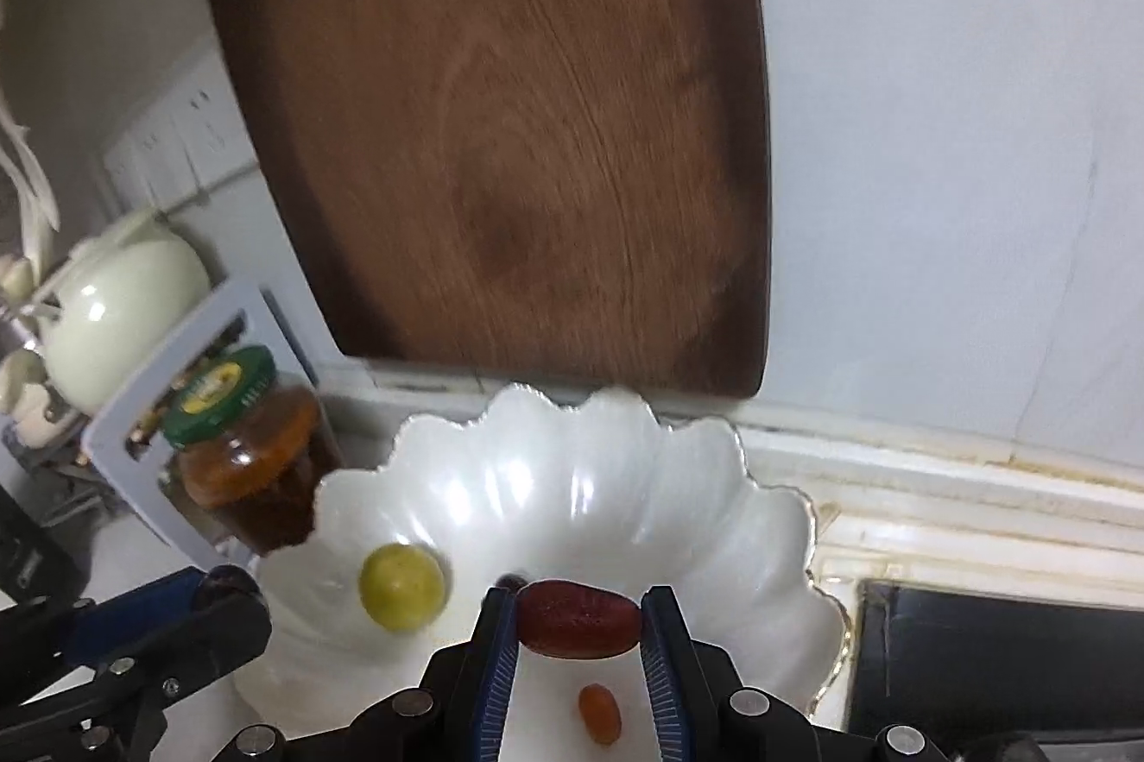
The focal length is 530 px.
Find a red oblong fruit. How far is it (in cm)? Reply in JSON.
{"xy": [580, 621], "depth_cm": 11.8}
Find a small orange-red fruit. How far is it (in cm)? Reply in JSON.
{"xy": [599, 714], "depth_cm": 22.3}
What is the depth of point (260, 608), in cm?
12.7
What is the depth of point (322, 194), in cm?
23.7
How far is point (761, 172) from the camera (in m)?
0.161
